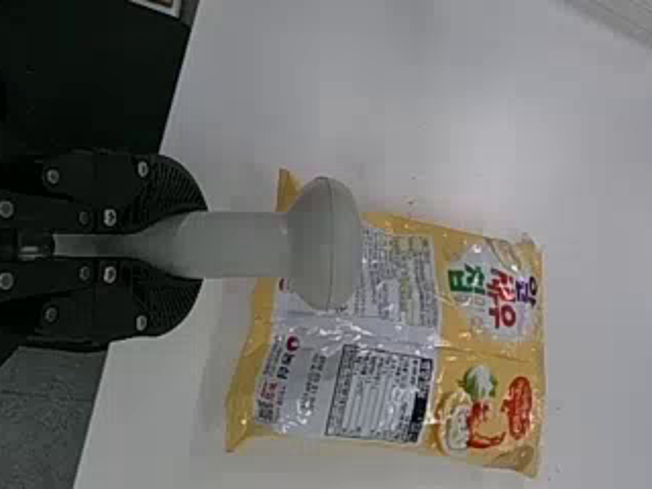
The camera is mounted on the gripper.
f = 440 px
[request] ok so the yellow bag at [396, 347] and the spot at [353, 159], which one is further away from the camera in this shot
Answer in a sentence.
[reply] I'd go with the spot at [353, 159].
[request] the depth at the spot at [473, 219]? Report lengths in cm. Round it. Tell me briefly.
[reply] About 41 centimeters from the camera.
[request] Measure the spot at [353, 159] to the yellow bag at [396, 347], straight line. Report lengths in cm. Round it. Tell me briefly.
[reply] Roughly 17 centimeters in a straight line.
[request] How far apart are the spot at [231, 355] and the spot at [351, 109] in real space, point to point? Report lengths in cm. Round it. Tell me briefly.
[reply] 23 centimeters or so.
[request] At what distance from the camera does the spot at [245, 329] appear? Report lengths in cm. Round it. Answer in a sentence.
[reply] It's about 32 centimeters away.
